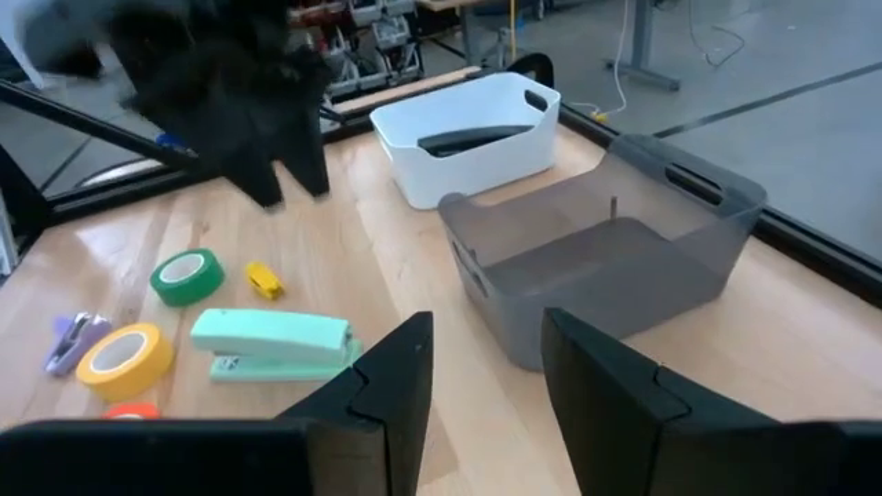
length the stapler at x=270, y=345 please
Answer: 4.7 inches.
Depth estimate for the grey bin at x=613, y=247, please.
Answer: 15.5 inches.
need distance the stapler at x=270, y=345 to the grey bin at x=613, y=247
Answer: 11.5 inches.
